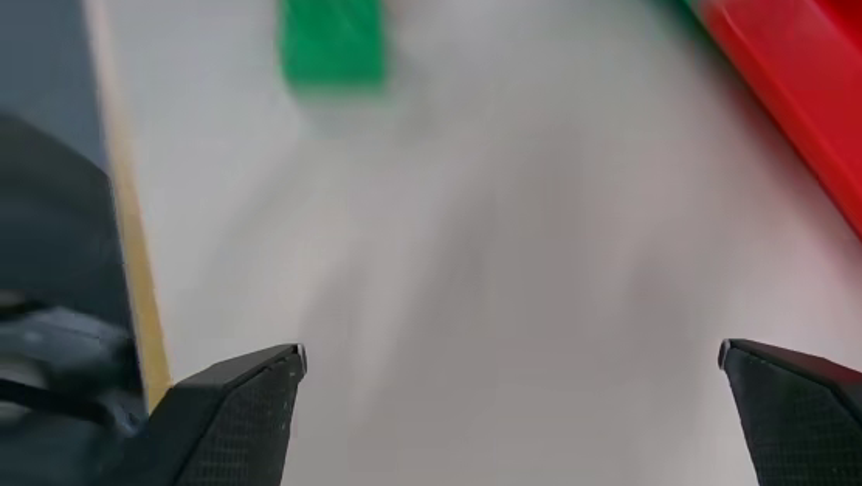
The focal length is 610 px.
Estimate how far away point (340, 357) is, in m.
0.161
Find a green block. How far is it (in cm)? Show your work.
Position in the image: (332, 45)
Endpoints: (282, 31), (383, 31)
Span in the image = 383 - 282 = 101 px
Actual span ~ 3.0 cm
Distance = focal length * actual span / span in the image = 610 * 3.0 / 101 = 18.1 cm
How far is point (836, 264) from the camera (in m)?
0.190
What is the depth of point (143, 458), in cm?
6.3
